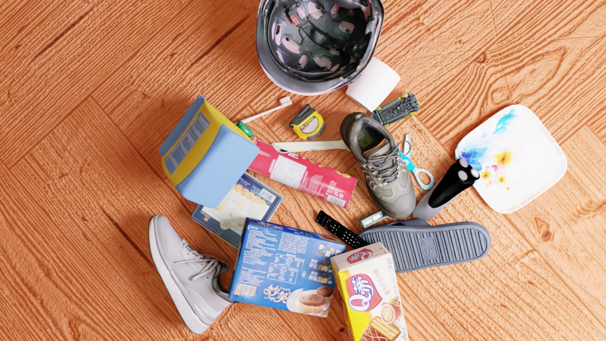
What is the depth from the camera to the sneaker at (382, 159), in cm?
84.0
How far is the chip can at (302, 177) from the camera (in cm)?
89.9
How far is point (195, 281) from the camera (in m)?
0.861
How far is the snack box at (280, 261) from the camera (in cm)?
87.8
